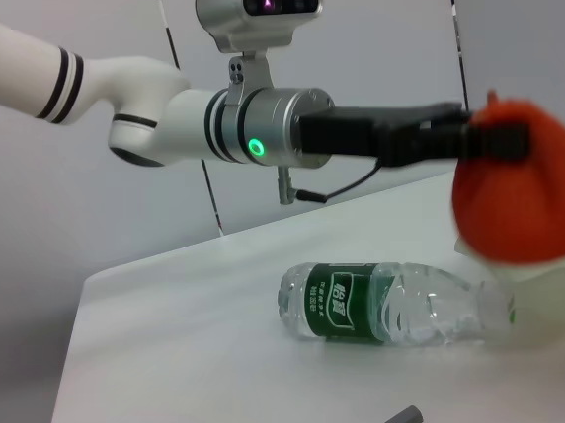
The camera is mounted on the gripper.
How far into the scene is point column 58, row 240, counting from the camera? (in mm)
Estimated at 825 mm.

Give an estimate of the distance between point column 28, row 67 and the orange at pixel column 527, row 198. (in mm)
roughly 379 mm

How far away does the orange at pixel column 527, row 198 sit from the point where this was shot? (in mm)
337 mm or so.

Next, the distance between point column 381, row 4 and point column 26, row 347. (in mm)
It's about 686 mm.

